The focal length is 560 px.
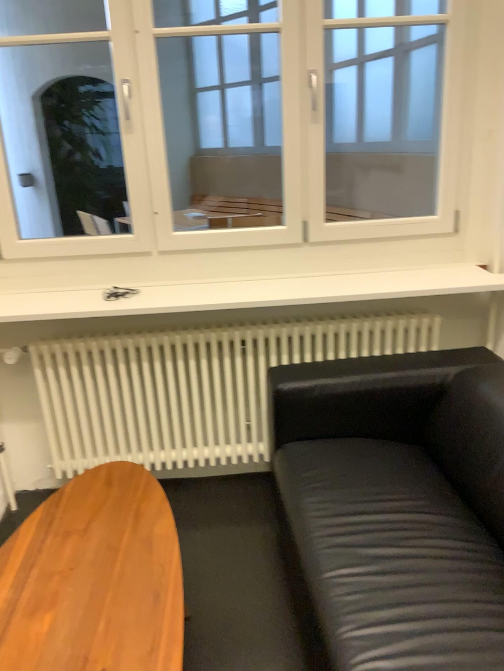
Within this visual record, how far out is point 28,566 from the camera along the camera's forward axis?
1498 mm

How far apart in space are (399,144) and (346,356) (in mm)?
1820

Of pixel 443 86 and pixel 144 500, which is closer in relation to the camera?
pixel 144 500

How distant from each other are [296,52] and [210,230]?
29.0 inches

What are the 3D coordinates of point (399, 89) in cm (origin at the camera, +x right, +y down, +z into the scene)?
(90, -146, 342)

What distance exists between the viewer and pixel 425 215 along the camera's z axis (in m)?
3.01

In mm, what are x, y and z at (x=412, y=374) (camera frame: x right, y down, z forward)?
(572, 166, 1987)

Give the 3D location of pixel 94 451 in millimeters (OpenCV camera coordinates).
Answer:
(-645, 507, 2312)

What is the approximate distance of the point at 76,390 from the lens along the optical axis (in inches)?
88.0

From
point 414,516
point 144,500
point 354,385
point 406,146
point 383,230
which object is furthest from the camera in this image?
point 406,146

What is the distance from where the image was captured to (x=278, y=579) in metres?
1.94

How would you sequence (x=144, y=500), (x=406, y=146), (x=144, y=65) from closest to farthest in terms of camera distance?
1. (x=144, y=500)
2. (x=144, y=65)
3. (x=406, y=146)

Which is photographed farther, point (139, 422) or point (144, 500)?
point (139, 422)

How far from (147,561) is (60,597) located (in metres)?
0.22

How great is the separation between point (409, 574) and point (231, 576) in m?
0.79

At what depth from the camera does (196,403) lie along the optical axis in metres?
2.30

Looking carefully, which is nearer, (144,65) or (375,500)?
(375,500)

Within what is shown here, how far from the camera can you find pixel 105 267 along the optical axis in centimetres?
230

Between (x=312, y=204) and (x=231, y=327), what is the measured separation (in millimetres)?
591

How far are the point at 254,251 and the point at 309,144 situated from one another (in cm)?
47

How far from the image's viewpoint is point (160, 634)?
126cm

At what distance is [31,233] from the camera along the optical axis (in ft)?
7.53

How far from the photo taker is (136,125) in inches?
83.2
